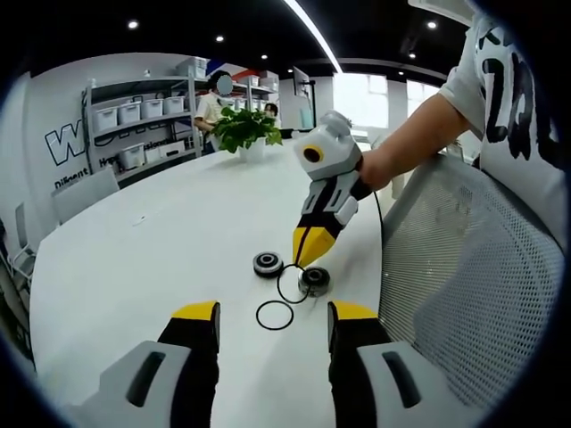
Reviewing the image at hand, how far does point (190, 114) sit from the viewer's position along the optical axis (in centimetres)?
193.9

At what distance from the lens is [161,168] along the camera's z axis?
86.69 inches

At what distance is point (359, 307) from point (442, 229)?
8.86 inches

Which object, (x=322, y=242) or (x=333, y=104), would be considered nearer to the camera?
(x=322, y=242)

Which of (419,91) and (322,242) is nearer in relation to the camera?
(322,242)

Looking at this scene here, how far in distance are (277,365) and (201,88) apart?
3448mm

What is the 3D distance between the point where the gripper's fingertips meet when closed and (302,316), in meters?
0.106

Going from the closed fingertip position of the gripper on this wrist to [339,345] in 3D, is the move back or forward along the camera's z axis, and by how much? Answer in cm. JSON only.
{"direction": "back", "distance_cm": 4.9}

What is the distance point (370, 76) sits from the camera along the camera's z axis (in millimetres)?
3837

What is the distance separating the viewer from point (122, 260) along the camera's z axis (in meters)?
0.279

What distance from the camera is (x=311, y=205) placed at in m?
0.247

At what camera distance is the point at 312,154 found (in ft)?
0.746

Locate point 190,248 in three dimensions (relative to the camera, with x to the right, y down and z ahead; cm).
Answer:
(-17.4, 5.9, 32.3)

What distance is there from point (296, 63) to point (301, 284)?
5.774m

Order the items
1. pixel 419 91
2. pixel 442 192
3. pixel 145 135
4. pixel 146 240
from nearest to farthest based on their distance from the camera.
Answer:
pixel 442 192 < pixel 146 240 < pixel 145 135 < pixel 419 91

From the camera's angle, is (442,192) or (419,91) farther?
(419,91)

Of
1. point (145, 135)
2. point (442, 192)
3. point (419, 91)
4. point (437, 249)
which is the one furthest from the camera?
point (419, 91)

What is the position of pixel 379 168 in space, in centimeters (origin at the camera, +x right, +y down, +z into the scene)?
(14.2, -7.0, 24.3)

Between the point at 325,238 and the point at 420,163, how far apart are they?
0.239 m

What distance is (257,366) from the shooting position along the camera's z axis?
0.145m

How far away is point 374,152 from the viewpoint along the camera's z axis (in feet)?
0.835

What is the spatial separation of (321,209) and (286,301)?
12.4 cm

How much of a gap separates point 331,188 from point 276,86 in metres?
4.747

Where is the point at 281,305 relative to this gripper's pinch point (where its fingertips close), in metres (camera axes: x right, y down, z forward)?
(-0.005, 0.052, 0.101)

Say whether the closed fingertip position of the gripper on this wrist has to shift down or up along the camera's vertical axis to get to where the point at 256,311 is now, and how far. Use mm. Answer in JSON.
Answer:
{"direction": "down", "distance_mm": 57}

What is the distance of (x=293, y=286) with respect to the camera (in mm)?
243

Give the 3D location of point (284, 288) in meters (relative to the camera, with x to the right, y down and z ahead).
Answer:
(0.002, 0.096, 0.242)
